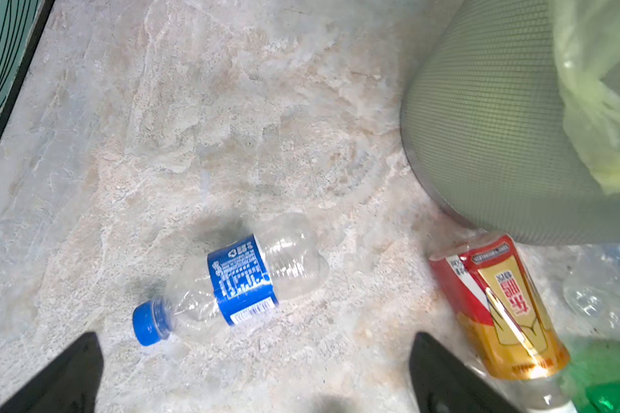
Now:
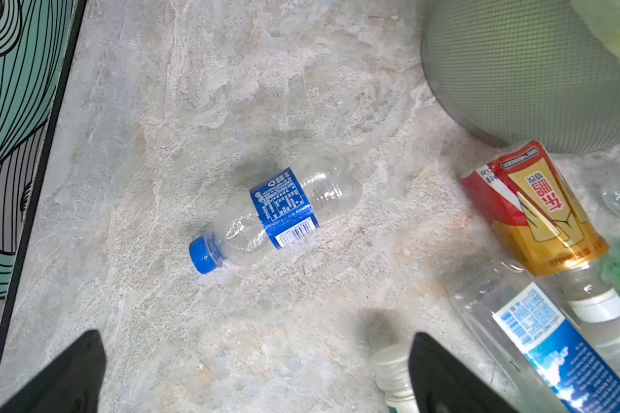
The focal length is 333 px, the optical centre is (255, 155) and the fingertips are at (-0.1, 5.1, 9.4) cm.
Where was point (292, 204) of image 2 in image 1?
[252, 281]
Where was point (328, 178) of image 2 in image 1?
[293, 248]
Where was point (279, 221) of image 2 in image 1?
[236, 300]
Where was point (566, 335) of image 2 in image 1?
out of view
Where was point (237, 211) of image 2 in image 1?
[192, 275]
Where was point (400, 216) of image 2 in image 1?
[365, 292]
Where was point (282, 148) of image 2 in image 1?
[249, 203]
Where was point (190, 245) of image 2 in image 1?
[135, 310]
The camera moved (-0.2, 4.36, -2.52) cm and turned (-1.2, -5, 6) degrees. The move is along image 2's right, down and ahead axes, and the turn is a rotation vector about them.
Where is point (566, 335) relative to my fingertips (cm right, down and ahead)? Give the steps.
Same point in image 1: out of view, so can't triangulate
Depth by eye: about 23.3 cm
Right of the camera: about 21.9 cm
Down from the camera: about 11.8 cm
Offset = (right, down, depth) - fingertips = (21.9, 11.8, 23.3) - (-0.1, 5.1, 9.4) = (22.0, 6.7, 13.9) cm
Between the fingers? no
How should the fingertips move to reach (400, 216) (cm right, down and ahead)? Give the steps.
Same point in image 1: (365, 292)
Lens distortion: small, but non-square pixels can throw off triangulation
Depth by eye: about 32.0 cm
Right of the camera: about 13.9 cm
Down from the camera: about 5.5 cm
Offset = (right, down, depth) - fingertips = (13.9, 5.5, 32.0) - (-0.1, 5.1, 9.4) = (14.0, 0.4, 22.6) cm
Between the fingers? no
